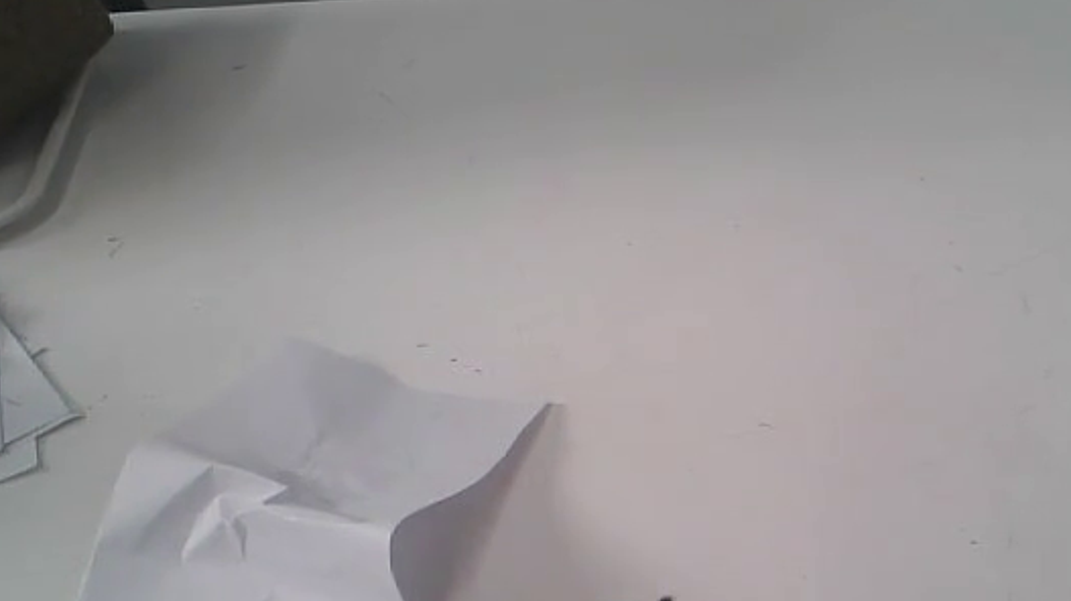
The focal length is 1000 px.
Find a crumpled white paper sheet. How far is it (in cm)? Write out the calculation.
Pixel: (299, 508)
Endpoints: (120, 475), (456, 561)
Size in the image = sqrt((456 - 120)^2 + (561 - 475)^2) = 347 px
Actual size: about 10.8 cm
Depth = focal length * actual size / size in the image = 1000 * 10.8 / 347 = 31.1 cm
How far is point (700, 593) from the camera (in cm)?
29.0
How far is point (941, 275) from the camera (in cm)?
40.3
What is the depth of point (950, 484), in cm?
31.7
